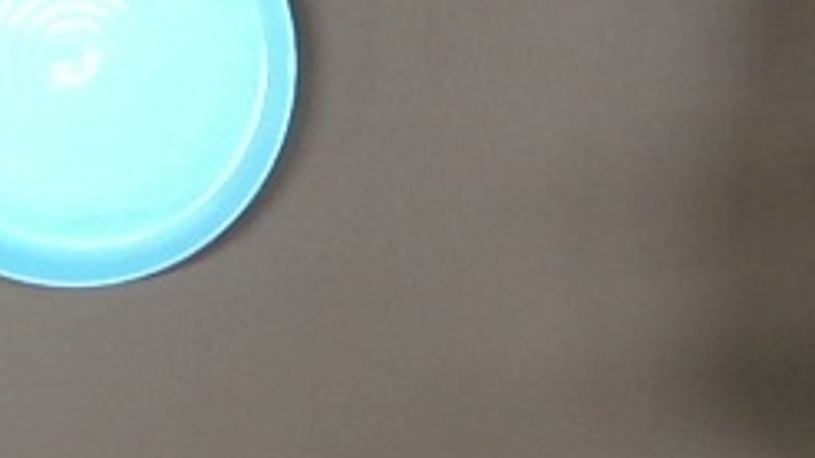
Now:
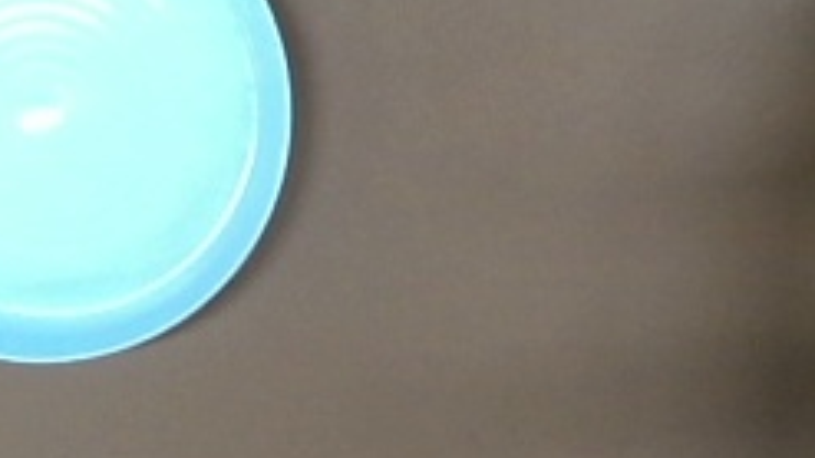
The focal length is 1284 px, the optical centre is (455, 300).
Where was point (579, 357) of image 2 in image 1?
[558, 279]
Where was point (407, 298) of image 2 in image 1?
[403, 227]
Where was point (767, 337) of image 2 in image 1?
[728, 259]
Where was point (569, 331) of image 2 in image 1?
[549, 255]
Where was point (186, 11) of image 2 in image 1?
out of view
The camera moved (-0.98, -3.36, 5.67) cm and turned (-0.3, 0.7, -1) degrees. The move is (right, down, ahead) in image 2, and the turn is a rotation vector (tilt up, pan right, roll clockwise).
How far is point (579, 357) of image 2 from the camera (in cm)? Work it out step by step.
Match in image 1: (558, 279)
Lens distortion: small
With the camera's turn undone = (558, 279) rotated by (0.3, -0.7, 1) degrees = (543, 274)
Parallax in y = 274 − 357 = -83 px
Pixels from centre = 274 − 300 = -26 px
Depth = (focal length × move down − pixels from centre × move ahead) ÷ parallax = (1284 × (-3.36) − (-26) × 5.67) ÷ (-83) = (-4314.24 − (-147.42)) ÷ (-83) = -4166.82 ÷ (-83) = 50.2 cm
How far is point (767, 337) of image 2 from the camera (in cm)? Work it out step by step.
Match in image 1: (728, 259)
Lens distortion: small
With the camera's turn undone = (728, 259) rotated by (0.3, -0.7, 1) degrees = (712, 257)
Parallax in y = 257 − 337 = -80 px
Pixels from centre = 257 − 300 = -43 px
Depth = (focal length × move down − pixels from centre × move ahead) ÷ parallax = (1284 × (-3.36) − (-43) × 5.67) ÷ (-80) = (-4314.24 − (-243.81)) ÷ (-80) = -4070.43 ÷ (-80) = 50.9 cm
